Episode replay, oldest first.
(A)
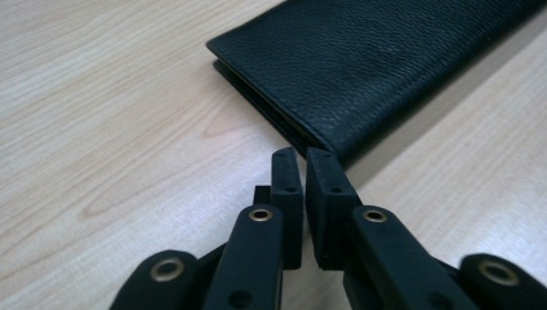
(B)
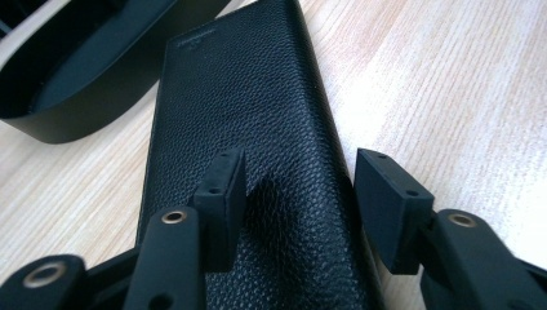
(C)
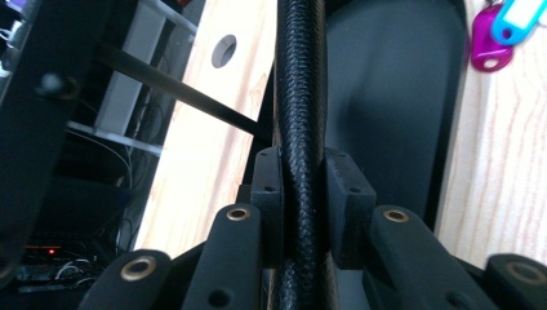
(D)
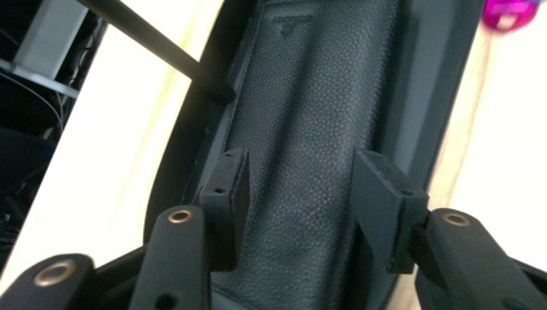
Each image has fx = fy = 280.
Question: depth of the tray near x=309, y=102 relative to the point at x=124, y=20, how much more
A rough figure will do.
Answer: Just about 32 millimeters.

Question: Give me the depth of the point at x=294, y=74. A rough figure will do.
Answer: Estimated at 178 millimeters.

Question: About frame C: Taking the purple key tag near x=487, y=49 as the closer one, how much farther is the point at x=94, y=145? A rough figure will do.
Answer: It's 1311 millimeters farther away.

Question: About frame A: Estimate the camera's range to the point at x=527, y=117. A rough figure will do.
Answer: It's about 126 millimeters away.

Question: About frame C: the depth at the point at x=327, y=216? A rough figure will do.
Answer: The camera is 90 millimeters from the point at x=327, y=216.

